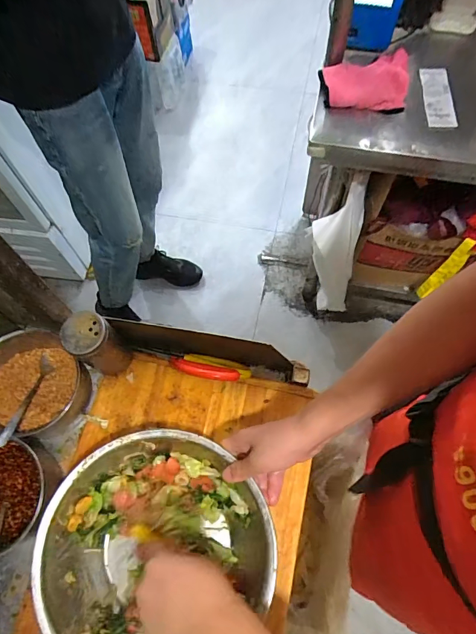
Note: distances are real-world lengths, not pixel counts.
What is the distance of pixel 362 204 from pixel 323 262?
18.1cm

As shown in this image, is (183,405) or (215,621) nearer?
(215,621)

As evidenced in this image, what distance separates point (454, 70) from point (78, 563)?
3.776 ft

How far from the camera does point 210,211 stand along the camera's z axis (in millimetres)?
1712

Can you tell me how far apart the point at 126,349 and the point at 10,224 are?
805 millimetres

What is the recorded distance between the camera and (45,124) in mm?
785

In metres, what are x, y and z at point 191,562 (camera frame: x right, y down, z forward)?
(-0.046, 0.241, 0.392)

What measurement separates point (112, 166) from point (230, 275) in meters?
0.775

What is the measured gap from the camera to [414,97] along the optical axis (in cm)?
86.4

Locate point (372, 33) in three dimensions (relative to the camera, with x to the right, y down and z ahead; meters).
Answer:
(0.288, -0.605, 0.937)

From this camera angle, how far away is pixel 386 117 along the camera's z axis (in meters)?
0.853

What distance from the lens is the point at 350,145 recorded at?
837 mm

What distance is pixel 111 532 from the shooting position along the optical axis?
21.15 inches

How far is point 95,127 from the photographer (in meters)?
0.824

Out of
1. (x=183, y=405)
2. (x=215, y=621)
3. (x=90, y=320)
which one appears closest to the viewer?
(x=215, y=621)

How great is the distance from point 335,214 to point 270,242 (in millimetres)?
650

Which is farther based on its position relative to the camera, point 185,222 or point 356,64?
point 185,222

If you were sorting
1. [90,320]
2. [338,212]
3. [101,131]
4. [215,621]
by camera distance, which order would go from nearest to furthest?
[215,621] < [90,320] < [101,131] < [338,212]

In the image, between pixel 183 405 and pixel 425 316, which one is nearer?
pixel 425 316

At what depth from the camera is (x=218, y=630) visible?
322 mm

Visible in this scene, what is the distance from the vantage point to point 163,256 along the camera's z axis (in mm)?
1528

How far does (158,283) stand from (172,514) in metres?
1.088

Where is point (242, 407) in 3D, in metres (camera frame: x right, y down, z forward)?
(0.007, 0.135, 0.606)
